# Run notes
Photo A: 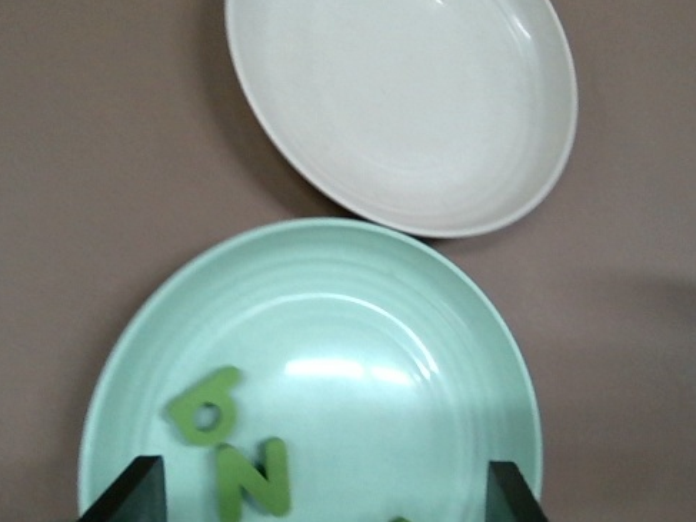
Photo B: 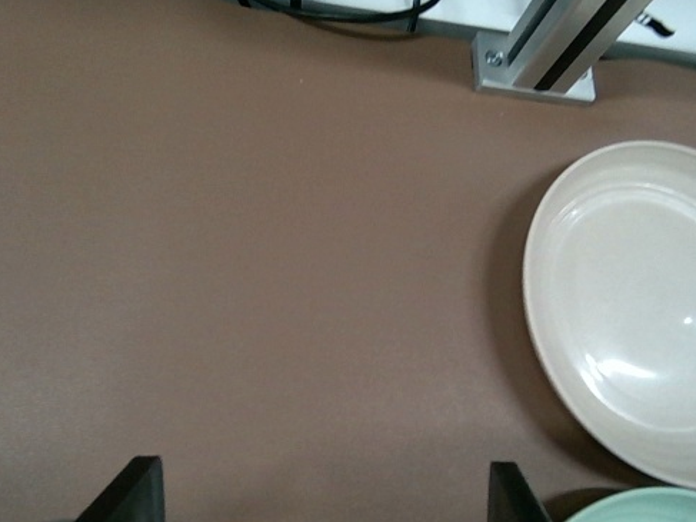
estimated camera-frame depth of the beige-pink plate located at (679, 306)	0.327 metres
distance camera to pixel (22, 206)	0.280 metres
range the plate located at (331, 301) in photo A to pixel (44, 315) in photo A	0.119 metres
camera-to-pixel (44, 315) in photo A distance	0.221 metres
